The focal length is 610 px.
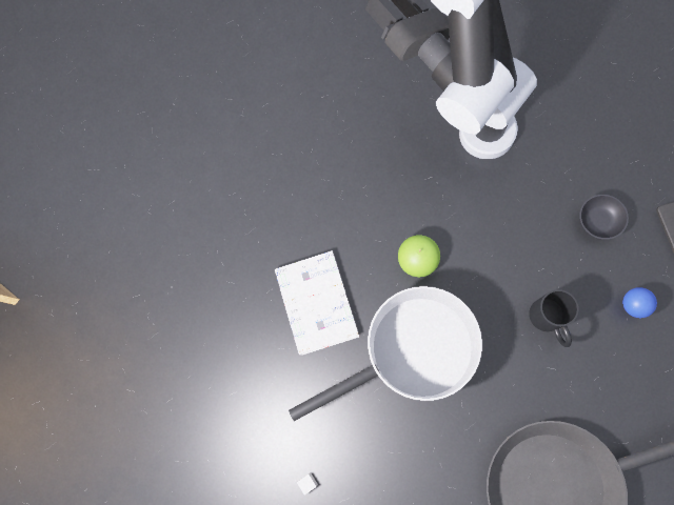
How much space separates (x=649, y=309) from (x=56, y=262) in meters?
1.187

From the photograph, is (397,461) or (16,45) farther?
(16,45)

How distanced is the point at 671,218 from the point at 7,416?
1.377 meters

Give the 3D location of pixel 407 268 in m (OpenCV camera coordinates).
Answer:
(0.134, 0.031, 1.180)

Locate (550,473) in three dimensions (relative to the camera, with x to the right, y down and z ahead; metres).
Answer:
(0.389, 0.404, 1.122)

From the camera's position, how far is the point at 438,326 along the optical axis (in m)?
1.199

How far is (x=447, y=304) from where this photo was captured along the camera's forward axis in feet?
3.911

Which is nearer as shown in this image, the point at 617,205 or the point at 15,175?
the point at 617,205

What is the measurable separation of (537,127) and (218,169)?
0.677m

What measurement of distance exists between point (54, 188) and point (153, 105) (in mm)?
283

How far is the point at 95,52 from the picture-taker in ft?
4.648

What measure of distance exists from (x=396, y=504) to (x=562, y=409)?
1.170ft

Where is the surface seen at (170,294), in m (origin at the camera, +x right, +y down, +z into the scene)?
(-0.345, 0.086, 1.271)

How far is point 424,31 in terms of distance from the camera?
1.000 m

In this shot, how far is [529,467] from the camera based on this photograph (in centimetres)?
112.7

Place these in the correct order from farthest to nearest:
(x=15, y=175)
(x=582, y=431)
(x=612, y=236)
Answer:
(x=15, y=175), (x=612, y=236), (x=582, y=431)

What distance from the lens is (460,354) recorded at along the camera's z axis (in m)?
1.184

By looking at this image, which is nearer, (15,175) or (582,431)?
(582,431)

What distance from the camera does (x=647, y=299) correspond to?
1122 millimetres

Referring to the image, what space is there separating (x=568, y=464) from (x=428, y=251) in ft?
1.521

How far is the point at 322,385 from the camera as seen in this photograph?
1200mm

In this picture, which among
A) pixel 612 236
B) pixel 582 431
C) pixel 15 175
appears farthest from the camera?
pixel 15 175

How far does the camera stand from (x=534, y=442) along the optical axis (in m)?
1.136
